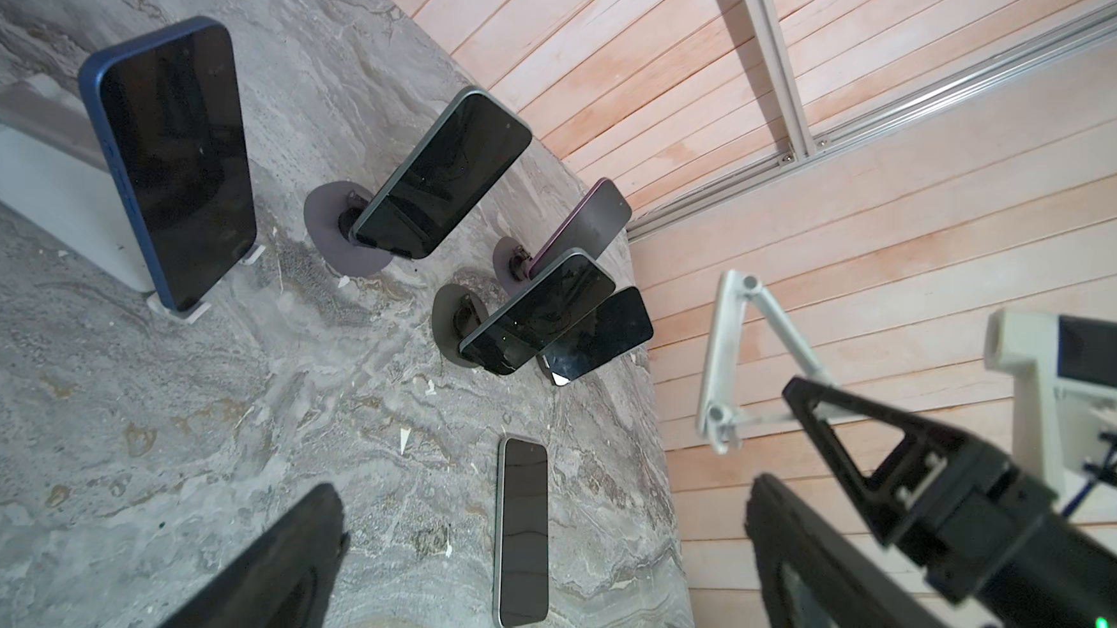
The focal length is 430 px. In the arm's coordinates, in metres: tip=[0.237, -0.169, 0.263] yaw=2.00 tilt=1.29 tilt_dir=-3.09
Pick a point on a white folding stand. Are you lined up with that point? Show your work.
White folding stand: pixel (52, 177)
Going straight down, the gripper lands at: (149, 563)
Gap right in the image ≈ -0.118 m
Gap up in the image ≈ 0.160 m
Image right, in the arm's axes = (cos(yaw), sin(yaw)) = (cos(2.00), sin(2.00)) = (-0.416, 0.909)
Image up, in the arm's axes = (-sin(yaw), cos(yaw)) = (-0.909, -0.416)
Move = gap right × image right + gap up × image up = -0.118 × (-0.416, 0.909) + 0.160 × (-0.909, -0.416) = (-0.096, -0.174) m
Target = tip + move = (0.237, -0.169) + (-0.096, -0.174) = (0.141, -0.343) m
Distance to move = √((-0.096)² + (-0.174)²) = 0.199 m
Lined up (within 0.02 m)? 0.199 ≥ 0.02, so no
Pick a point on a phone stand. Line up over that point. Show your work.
Phone stand: pixel (336, 201)
Going straight down, the gripper lands at: (149, 563)
Gap right in the image ≈ 0.024 m
Gap up in the image ≈ 0.251 m
Image right, in the arm's axes = (cos(yaw), sin(yaw)) = (cos(2.00), sin(2.00)) = (-0.416, 0.909)
Image up, in the arm's axes = (-sin(yaw), cos(yaw)) = (-0.909, -0.416)
Move = gap right × image right + gap up × image up = 0.024 × (-0.416, 0.909) + 0.251 × (-0.909, -0.416) = (-0.238, -0.083) m
Target = tip + move = (0.237, -0.169) + (-0.238, -0.083) = (-0.001, -0.252) m
Distance to move = √((-0.238)² + (-0.083)²) = 0.252 m
Lined up before moving (within 0.02 m)? 0.252 ≥ 0.02, so no
